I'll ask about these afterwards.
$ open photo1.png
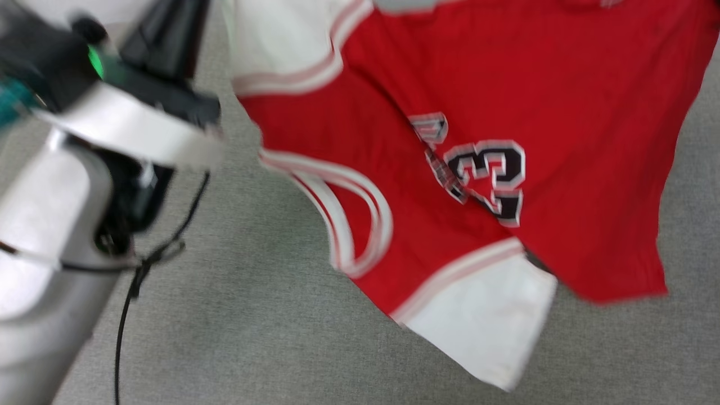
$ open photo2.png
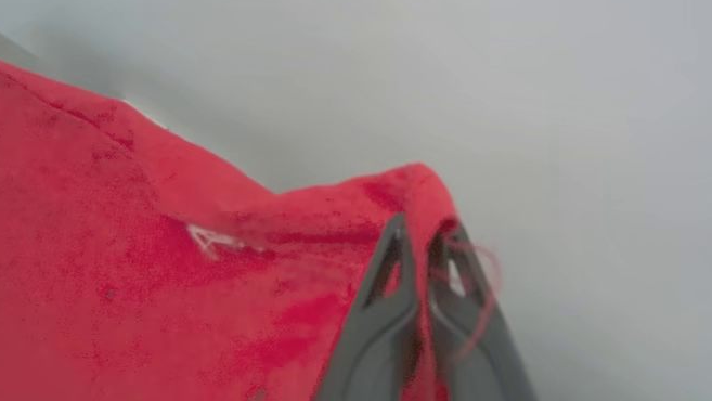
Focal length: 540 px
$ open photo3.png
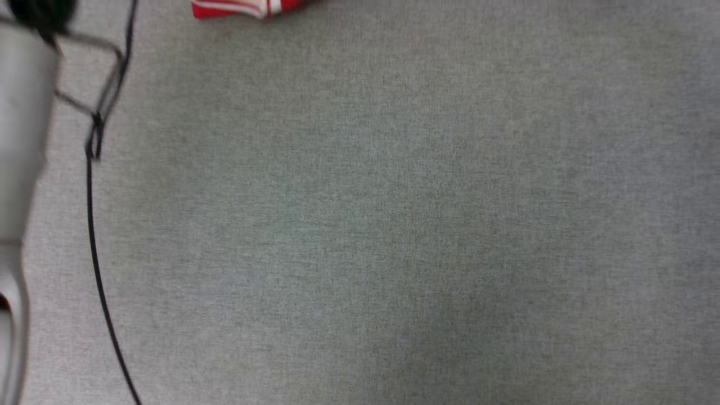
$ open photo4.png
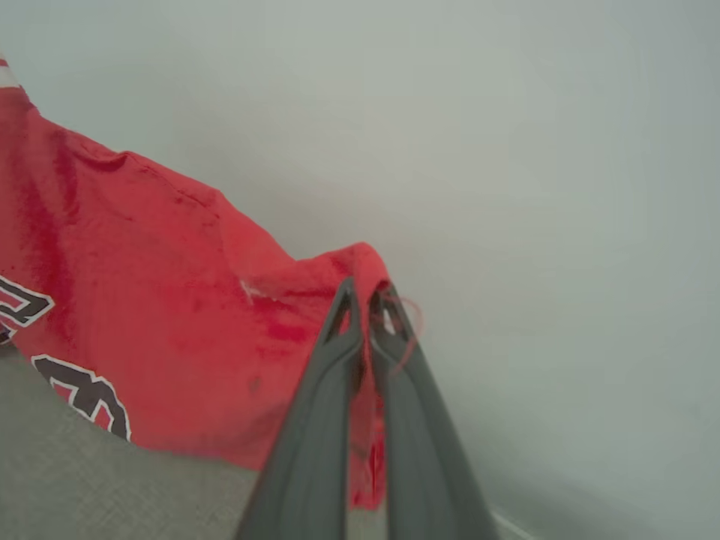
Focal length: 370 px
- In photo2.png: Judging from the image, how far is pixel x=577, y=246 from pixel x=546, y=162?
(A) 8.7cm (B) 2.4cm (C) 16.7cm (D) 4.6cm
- A
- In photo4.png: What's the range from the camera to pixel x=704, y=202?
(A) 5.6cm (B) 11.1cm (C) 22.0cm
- C
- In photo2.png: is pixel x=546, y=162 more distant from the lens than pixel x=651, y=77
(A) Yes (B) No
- A
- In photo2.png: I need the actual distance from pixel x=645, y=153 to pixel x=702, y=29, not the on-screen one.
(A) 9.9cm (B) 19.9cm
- A
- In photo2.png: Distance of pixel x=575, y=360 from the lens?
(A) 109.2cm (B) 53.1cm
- B
